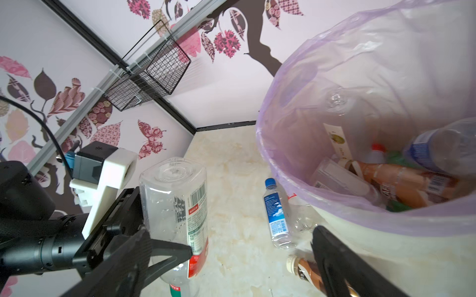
1. From the gripper's perspective, how far above or below its aim is the blue-capped bottle at (281, 239)?
Down by 26.4 centimetres.
2. How far forward along the gripper's axis does the blue-capped bottle at (281, 239) sit relative to the gripper's fingertips?
Around 17.7 centimetres.
3. For the gripper to line up with the red label at (197, 260), what vertical move in the gripper's own frame is needed?
Down by 11.9 centimetres.
